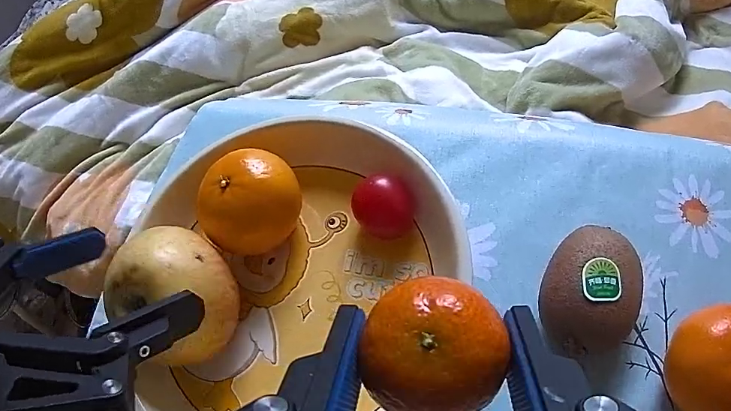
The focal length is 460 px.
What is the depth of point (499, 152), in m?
0.279
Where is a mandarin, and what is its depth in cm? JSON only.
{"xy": [434, 361], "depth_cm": 9.6}
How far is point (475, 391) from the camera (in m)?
0.098
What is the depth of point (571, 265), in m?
0.202
